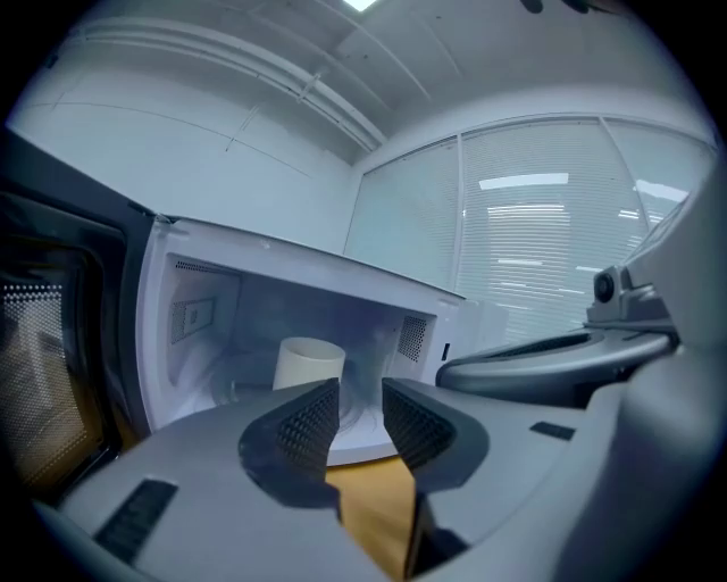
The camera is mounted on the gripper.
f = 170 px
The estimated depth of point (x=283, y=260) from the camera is 13.2 centimetres.
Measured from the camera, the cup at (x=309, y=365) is 17.0 centimetres away.
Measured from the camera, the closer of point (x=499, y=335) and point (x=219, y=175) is point (x=499, y=335).
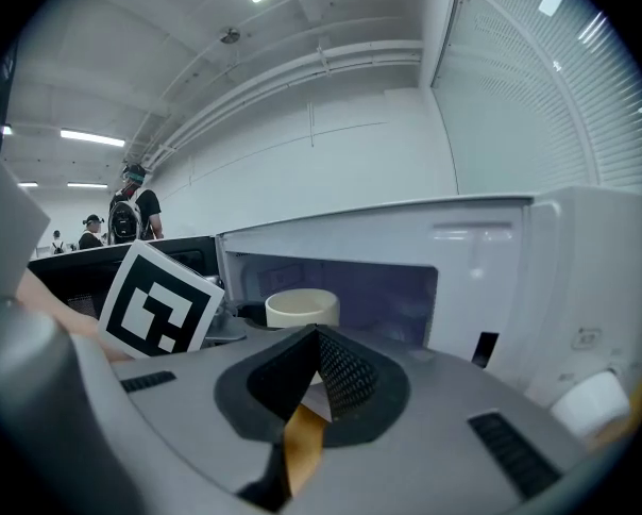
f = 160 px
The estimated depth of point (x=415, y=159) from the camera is 137.0 centimetres.
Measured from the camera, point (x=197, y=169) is 226.8 centimetres away.
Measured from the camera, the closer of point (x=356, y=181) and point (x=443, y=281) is point (x=443, y=281).
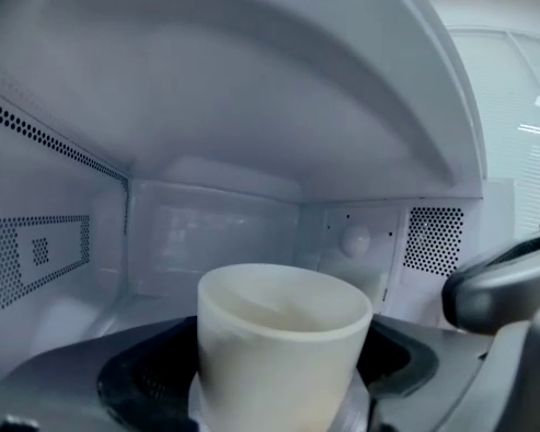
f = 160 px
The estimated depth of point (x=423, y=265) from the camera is 11.0 centimetres.
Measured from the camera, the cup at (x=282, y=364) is 4.9 centimetres away.
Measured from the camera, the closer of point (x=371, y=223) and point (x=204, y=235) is point (x=371, y=223).
